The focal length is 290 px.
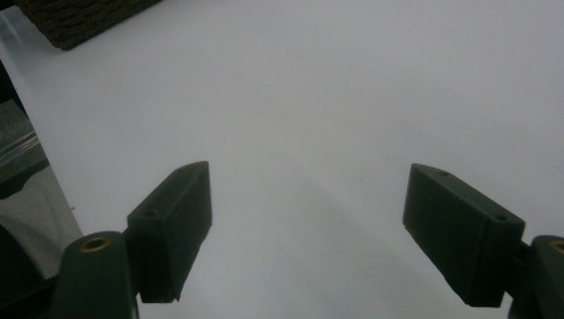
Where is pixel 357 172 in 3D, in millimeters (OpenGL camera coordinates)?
(58, -9, -220)

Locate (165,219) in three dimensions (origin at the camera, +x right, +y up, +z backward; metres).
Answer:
(-0.027, -0.014, -0.066)

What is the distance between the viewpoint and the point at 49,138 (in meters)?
0.276

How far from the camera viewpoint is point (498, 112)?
0.775 ft

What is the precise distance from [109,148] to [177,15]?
20.5 centimetres

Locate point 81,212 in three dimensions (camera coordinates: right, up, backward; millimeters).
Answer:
(-158, -42, -228)

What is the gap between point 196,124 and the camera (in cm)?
26.5

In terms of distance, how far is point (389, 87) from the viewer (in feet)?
0.865

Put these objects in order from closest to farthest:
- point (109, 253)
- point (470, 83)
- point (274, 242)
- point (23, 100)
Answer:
point (109, 253) → point (274, 242) → point (470, 83) → point (23, 100)

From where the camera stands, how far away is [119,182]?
0.239m

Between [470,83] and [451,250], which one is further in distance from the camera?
[470,83]

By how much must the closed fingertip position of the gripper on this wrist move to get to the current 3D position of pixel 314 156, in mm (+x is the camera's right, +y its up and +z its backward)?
(18, 9, -120)

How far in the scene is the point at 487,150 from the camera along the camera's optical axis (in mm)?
218

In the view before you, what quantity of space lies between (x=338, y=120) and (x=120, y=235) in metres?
0.208

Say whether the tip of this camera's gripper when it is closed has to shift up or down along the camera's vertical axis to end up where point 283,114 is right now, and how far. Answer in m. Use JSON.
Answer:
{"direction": "up", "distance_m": 0.047}

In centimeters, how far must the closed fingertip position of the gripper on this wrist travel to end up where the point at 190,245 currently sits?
5.0

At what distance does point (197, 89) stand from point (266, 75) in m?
0.071

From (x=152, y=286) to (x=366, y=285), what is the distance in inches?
5.68

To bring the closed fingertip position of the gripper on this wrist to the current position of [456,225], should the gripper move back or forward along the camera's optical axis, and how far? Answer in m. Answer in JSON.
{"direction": "back", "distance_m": 0.037}

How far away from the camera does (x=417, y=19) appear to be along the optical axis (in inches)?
12.28

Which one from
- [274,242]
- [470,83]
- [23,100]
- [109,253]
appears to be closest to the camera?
[109,253]

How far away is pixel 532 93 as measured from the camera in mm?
242

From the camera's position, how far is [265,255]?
7.63 inches

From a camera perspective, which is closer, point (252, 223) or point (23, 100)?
point (252, 223)

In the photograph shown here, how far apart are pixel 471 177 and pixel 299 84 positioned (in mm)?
163

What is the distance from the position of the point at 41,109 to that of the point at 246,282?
0.286m

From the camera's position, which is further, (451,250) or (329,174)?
(329,174)
